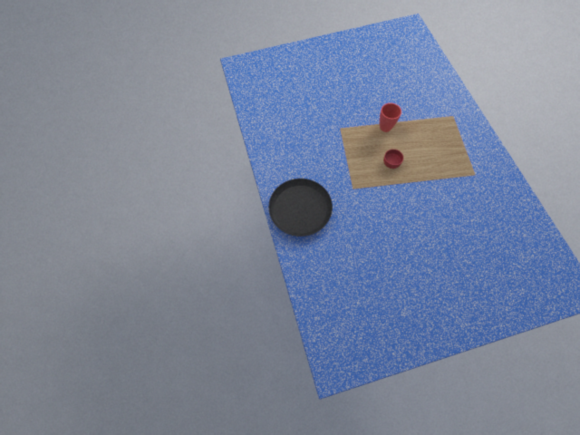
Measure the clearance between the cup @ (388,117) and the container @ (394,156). 2.7 in
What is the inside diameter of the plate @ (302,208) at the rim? 6.7 in
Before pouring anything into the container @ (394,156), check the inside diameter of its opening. 2.0 in
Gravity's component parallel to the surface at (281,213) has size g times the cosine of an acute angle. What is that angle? 90 deg
